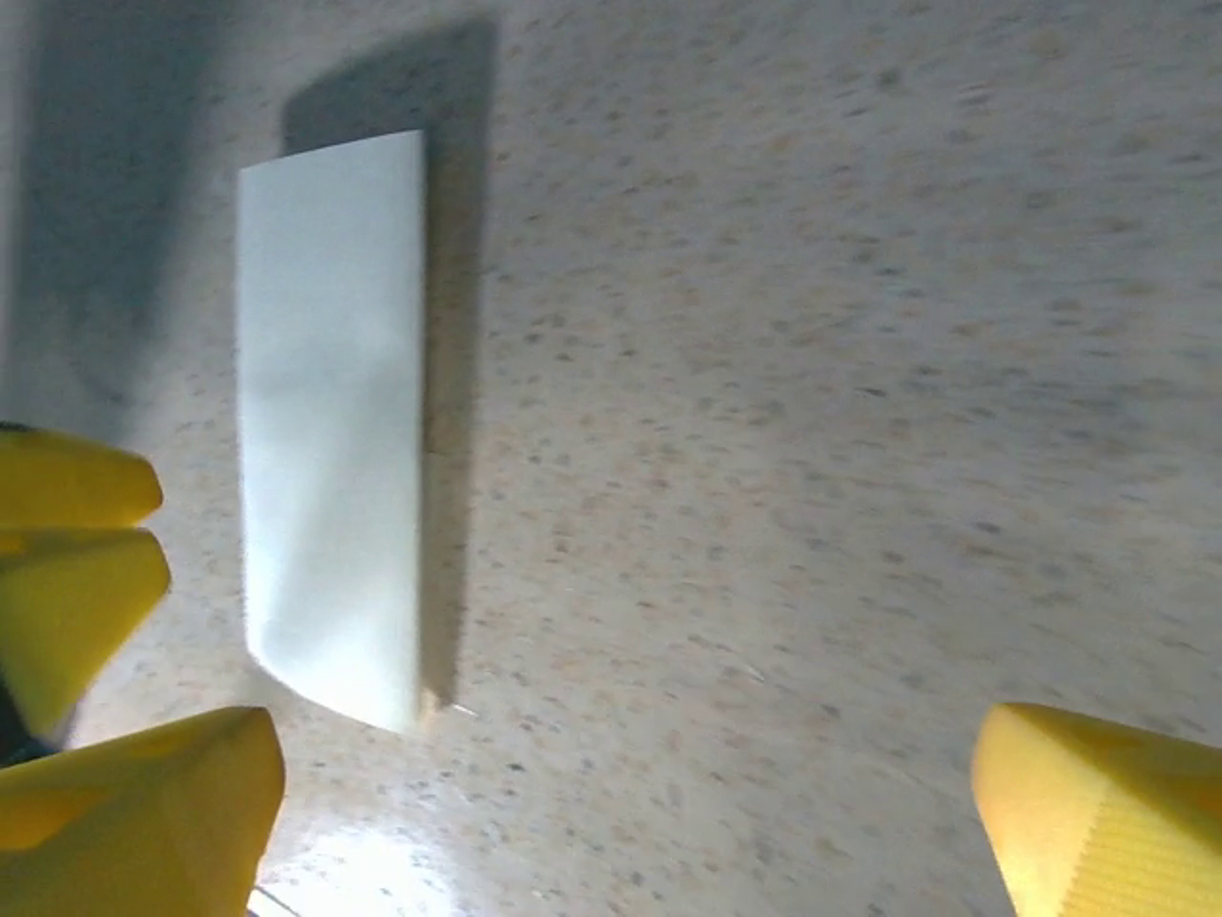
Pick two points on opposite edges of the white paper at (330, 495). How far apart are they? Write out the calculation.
Actual size ≈ 20.0 cm
Edges: (330, 148), (330, 707)
Size in pixels = 707 - 148 = 559 px
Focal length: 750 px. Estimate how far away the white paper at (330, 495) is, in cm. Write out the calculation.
Distance from the camera = focal length * actual size / size in pixels = 750 * 20.0 / 559 = 26.8 cm
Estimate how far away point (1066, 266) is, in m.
0.149
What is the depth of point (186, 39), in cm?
29.8
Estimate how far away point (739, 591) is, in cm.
18.9
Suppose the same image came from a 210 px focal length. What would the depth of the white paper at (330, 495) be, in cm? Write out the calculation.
Distance from the camera = focal length * actual size / size in pixels = 210 * 20.0 / 559 = 7.5 cm
